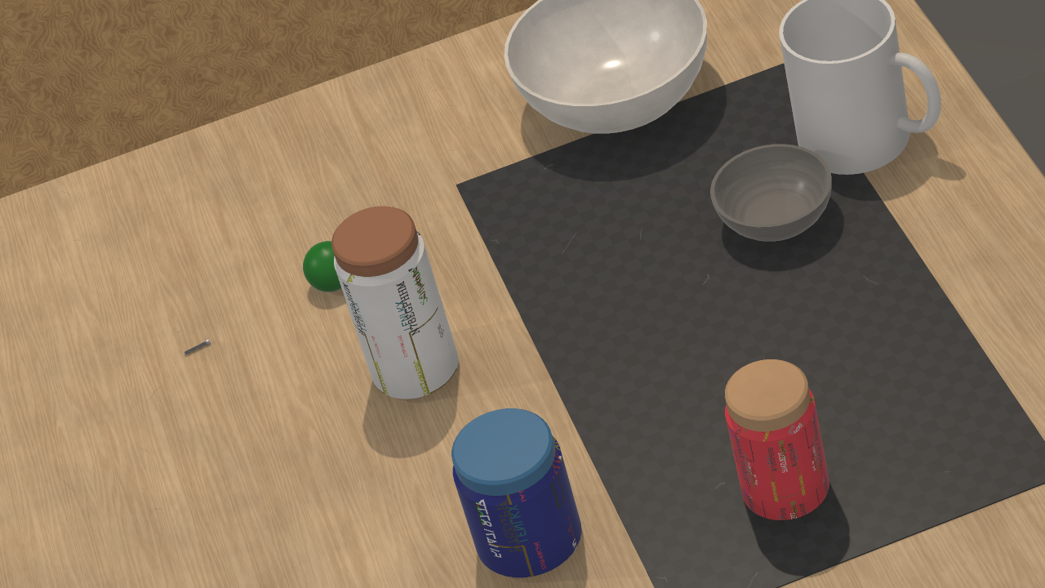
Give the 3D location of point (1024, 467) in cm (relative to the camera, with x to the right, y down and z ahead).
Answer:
(34.6, 12.0, 194.1)

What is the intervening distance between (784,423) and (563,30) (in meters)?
0.561

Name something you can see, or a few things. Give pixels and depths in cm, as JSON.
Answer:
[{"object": "ball", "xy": [321, 268], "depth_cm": 218.2}, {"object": "jar", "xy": [394, 302], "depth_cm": 203.1}]

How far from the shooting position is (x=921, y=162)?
85.92 inches

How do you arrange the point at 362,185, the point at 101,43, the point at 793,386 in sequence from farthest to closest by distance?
the point at 101,43 → the point at 362,185 → the point at 793,386

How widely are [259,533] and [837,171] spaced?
532 millimetres

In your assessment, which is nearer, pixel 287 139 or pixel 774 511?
pixel 774 511

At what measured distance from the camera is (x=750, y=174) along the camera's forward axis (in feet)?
7.158

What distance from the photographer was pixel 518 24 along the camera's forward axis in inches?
90.41

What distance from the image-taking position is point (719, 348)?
2.081 meters

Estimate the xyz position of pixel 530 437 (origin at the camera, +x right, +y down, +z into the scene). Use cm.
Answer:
(0.5, 9.7, 191.3)

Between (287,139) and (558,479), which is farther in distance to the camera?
(287,139)

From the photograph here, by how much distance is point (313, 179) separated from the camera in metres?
2.311

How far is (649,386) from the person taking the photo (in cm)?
206.7

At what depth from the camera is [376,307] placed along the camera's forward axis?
203.4 cm

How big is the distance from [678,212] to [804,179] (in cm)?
10.2

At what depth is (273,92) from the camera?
8.369ft

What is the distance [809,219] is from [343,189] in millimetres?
404
